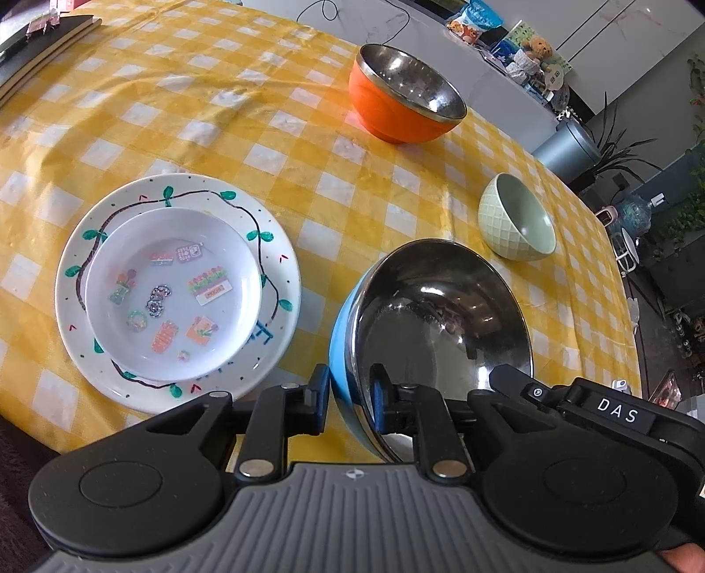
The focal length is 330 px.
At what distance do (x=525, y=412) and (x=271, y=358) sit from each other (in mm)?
132

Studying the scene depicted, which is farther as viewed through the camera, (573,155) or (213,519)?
(573,155)

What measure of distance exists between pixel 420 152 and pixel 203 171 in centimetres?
24.2

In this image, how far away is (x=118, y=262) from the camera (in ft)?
0.49

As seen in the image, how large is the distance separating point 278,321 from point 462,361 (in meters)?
0.12

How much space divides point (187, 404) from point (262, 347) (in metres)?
0.09

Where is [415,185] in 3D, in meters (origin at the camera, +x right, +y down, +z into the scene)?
(0.063, -0.111, 0.319)

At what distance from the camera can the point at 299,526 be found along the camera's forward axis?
0.04 metres

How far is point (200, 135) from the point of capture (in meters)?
0.23

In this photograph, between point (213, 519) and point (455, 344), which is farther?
point (455, 344)

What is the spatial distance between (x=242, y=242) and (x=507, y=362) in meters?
0.18

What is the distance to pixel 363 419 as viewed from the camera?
0.394 feet

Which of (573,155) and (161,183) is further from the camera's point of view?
(573,155)

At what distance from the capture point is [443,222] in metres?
0.31

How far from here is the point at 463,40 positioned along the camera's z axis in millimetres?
1193

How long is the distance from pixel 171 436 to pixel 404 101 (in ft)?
0.97

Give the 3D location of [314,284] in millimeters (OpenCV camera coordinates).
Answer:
(-27, -7, 225)

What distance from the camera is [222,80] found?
0.875 ft

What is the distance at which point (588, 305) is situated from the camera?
0.41 metres

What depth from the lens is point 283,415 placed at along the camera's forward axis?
0.08m

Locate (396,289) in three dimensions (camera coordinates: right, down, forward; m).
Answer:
(0.025, -0.003, 0.188)

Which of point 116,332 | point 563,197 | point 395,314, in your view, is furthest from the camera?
point 563,197

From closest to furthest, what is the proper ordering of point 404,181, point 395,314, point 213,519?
point 213,519
point 395,314
point 404,181
